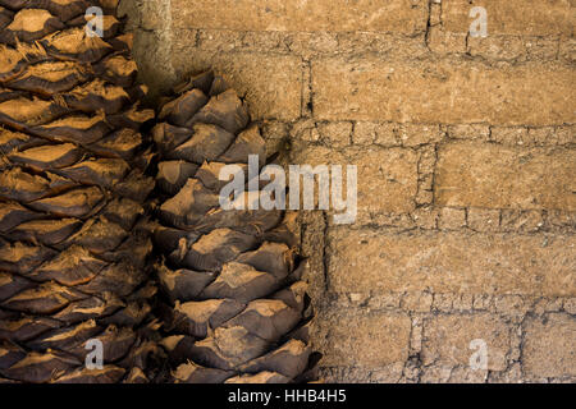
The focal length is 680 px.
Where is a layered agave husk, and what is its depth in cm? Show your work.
Pixel: (223, 251)
Endpoints: (192, 77), (248, 381)
Apparent span = √((248 − 192)² + (381 − 77)²) = 309 px
Actual span ≈ 44.3 cm
Distance = focal length × actual span / apparent span = 680 × 44.3 / 309 = 97.5 cm
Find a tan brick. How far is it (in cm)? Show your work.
Pixel: (251, 78)
Endpoints: (176, 49), (301, 97)
Apparent span = √((301 − 176)² + (97 − 49)²) = 134 px
Actual span ≈ 21.8 cm
Distance = focal length × actual span / apparent span = 680 × 21.8 / 134 = 110.6 cm
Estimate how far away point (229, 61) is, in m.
1.10
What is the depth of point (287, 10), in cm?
109.6
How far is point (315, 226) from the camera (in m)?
1.13
